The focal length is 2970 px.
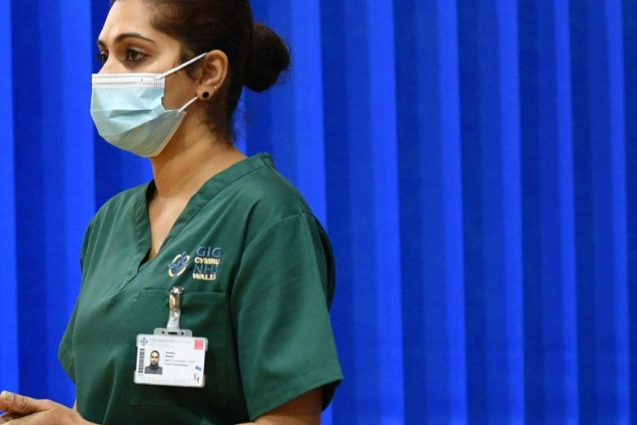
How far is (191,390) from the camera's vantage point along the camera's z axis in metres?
2.99

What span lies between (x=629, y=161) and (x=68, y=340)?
315 cm

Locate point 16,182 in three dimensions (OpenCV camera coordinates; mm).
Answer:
(-558, -56, 5490)

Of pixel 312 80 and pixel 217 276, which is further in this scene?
pixel 312 80

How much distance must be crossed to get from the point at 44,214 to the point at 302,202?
248cm

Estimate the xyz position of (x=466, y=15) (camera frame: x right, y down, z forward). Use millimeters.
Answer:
(306, -408, 6144)

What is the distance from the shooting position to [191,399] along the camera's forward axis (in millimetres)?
2995

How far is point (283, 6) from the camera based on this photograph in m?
5.81

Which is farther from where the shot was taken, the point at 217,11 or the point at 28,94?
the point at 28,94

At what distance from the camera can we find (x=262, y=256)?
9.90ft

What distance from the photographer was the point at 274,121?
19.1ft

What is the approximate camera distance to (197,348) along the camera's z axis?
2958mm

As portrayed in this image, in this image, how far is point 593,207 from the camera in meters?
6.30

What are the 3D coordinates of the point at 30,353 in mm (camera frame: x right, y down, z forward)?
(-533, 261, 5489)

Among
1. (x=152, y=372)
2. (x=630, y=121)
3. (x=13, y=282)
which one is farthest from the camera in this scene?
(x=630, y=121)

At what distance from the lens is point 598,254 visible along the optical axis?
20.6 ft

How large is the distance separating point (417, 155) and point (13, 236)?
3.19 feet

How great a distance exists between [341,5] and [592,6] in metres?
0.67

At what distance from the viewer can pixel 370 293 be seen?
5.89 meters

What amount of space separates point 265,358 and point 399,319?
2922 millimetres

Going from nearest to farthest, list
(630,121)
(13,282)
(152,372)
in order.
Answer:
(152,372) < (13,282) < (630,121)

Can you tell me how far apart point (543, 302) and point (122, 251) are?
9.99ft
